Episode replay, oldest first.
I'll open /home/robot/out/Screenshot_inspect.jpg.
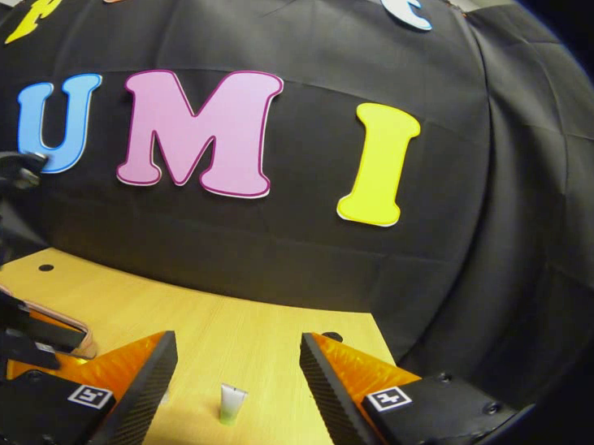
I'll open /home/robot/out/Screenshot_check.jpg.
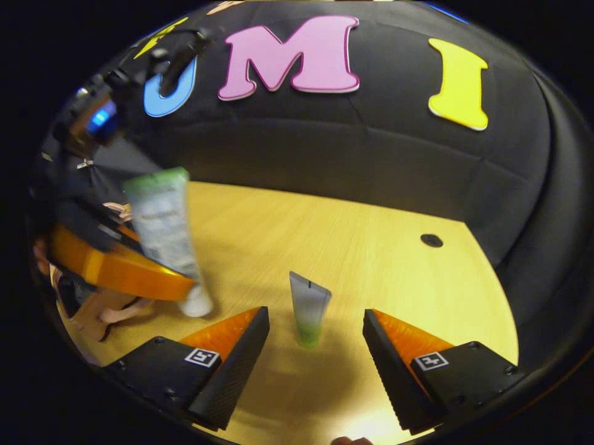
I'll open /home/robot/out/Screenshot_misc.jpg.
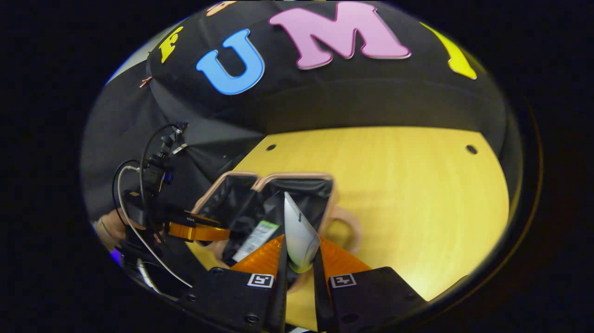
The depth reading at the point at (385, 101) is 41.7 cm.
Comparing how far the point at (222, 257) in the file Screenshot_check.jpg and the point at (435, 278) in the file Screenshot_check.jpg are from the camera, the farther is the point at (222, 257) in the file Screenshot_check.jpg.
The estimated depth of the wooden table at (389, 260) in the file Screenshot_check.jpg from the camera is 32.1 cm.
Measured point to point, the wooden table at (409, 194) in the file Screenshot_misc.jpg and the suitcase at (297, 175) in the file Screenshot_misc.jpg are 29.7 cm apart.
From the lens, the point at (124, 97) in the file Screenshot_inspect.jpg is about 46.3 cm away.
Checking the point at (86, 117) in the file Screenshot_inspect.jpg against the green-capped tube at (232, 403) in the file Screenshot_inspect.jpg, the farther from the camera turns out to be the point at (86, 117) in the file Screenshot_inspect.jpg.
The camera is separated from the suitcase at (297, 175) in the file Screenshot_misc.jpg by 37.4 cm.
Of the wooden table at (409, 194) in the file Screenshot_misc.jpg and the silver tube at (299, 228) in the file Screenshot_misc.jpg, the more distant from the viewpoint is the wooden table.
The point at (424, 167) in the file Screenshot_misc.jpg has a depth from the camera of 32.1 cm.
